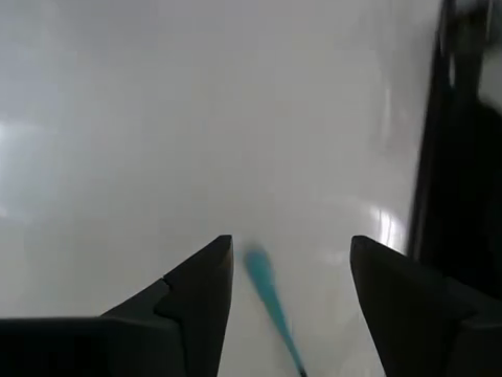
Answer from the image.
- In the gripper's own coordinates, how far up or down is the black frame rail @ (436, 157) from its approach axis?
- In the gripper frame, the vertical correction needed to align with the black frame rail @ (436, 157) is 2.8 centimetres down.
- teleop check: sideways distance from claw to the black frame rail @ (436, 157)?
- For the black frame rail @ (436, 157): 16.6 centimetres to the right.
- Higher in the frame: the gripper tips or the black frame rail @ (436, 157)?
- In the frame, the black frame rail @ (436, 157) appears higher than the gripper tips.
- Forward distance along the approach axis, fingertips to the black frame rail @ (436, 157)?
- Roughly 23.6 centimetres ahead of the tips.
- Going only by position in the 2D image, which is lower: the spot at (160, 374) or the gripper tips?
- In the 2D image, the spot at (160, 374) appears lower than the gripper tips.
